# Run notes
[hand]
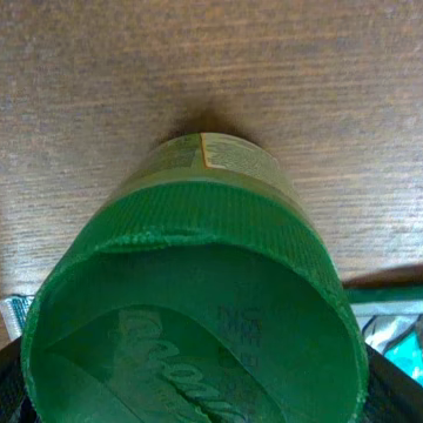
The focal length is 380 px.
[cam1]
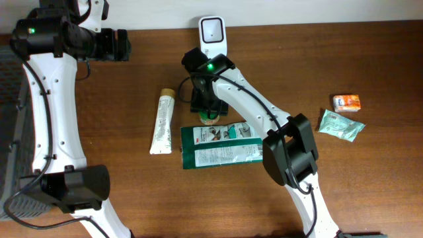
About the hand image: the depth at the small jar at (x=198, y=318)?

3.2 in

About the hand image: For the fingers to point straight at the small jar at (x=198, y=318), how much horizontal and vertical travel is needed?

0.1 in to the right, 0.7 in up

